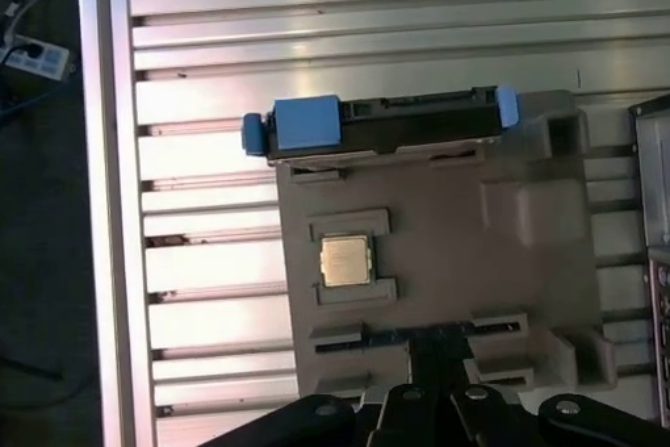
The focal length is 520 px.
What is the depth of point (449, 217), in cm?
36.7
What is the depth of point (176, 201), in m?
0.37
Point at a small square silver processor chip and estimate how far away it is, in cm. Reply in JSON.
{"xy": [344, 254], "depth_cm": 35.2}
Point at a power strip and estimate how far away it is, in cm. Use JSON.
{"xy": [50, 66], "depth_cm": 119.4}
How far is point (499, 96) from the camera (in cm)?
21.4
